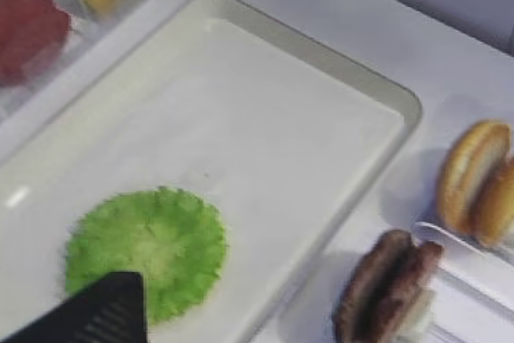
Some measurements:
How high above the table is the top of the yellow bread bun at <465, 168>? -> around 82 millimetres
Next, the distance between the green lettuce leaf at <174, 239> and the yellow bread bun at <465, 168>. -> around 225 millimetres
